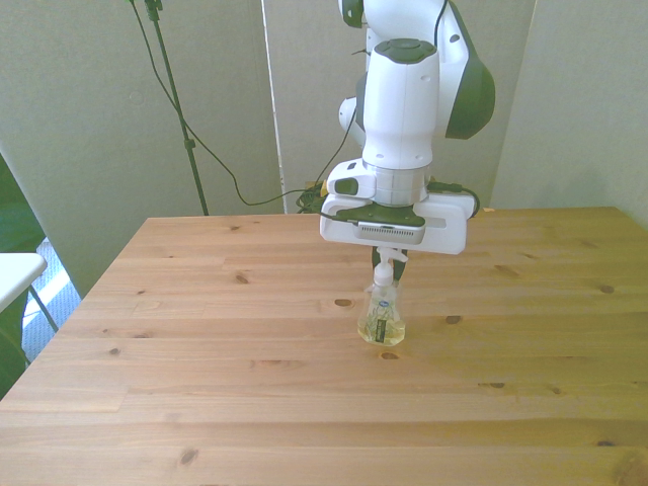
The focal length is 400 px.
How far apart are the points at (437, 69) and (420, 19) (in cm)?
23.3
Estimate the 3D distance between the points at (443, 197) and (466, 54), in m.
0.206
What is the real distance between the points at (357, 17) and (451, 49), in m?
0.312
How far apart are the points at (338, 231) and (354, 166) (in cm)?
9.2
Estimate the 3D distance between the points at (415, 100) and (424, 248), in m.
0.198
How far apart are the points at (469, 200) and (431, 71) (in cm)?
16.7
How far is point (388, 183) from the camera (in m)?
0.478
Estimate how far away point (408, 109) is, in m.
0.432
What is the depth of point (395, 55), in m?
0.420
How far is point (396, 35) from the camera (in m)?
0.648
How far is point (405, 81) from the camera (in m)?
0.419
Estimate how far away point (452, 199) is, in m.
0.504
